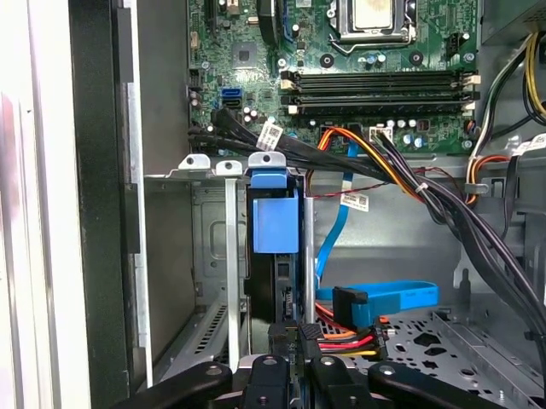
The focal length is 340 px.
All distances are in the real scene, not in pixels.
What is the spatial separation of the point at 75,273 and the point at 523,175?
395mm

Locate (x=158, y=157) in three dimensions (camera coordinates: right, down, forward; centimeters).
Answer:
(-7.4, -3.4, 22.0)

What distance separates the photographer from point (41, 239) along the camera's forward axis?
33.7cm

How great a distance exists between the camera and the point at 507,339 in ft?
0.83

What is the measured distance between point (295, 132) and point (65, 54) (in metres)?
0.24

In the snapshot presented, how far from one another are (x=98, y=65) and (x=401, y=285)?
188 mm

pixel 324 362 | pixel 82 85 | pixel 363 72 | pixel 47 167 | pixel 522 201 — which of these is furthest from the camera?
pixel 47 167

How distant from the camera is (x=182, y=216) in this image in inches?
11.25

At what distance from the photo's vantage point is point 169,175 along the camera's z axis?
16.4 cm

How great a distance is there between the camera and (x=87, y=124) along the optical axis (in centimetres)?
14.5

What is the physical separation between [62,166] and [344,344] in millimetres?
312

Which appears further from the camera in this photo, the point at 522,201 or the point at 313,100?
the point at 313,100

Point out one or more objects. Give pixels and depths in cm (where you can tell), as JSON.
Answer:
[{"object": "blue data cable", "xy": [388, 299]}, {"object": "metal drive cage", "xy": [209, 255], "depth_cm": 32.2}]

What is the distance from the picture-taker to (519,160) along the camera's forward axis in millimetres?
224

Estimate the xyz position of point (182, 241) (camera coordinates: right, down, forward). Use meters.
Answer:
(-0.075, 0.027, 0.282)

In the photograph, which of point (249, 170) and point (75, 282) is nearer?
point (249, 170)

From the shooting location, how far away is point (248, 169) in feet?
0.53

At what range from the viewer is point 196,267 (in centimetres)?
32.2
